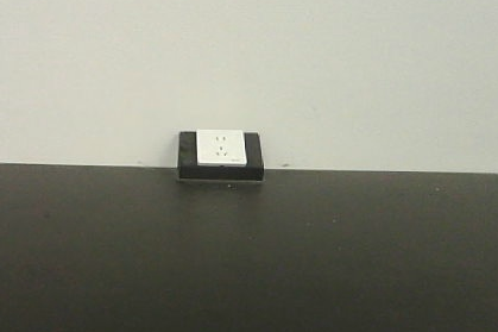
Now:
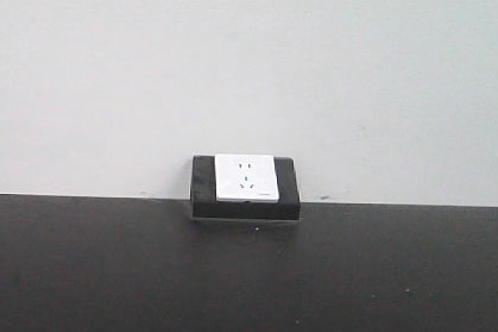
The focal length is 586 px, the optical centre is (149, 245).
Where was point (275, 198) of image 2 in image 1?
[243, 162]
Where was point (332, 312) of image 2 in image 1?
[276, 233]
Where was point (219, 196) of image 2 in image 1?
[199, 162]
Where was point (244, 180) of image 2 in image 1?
[219, 149]
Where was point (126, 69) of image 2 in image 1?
[126, 62]
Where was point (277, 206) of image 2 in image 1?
[245, 169]
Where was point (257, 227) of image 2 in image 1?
[229, 185]
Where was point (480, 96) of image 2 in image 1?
[405, 83]
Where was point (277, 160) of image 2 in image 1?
[246, 134]
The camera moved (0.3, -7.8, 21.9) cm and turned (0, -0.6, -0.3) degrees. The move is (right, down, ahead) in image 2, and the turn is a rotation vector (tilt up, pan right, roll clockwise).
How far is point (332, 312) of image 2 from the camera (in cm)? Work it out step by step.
In image 1: (276, 233)
Lens distortion: small
With the camera's turn undone = (276, 233) rotated by (0, 0.6, 0.3) degrees = (283, 234)
Parallax in y = 234 - 312 = -78 px
Pixels from centre = 234 - 245 = -11 px
Depth = (focal length * move down - pixels from centre * move ahead) / parallax = (586 * (-7.8) - (-11) * 21.9) / (-78) = (-4570.8 - (-240.9)) / (-78) = -4329.9 / (-78) = 55.5 cm
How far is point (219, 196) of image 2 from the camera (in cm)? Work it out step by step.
In image 1: (199, 162)
Lens distortion: small
With the camera's turn undone = (199, 162) rotated by (0, 0.6, 0.3) degrees = (206, 162)
Parallax in y = 162 - 196 = -34 px
Pixels from centre = 162 - 245 = -83 px
Depth = (focal length * move down - pixels from centre * move ahead) / parallax = (586 * (-7.8) - (-83) * 21.9) / (-34) = (-4570.8 - (-1817.7)) / (-34) = -2753.1 / (-34) = 81.0 cm
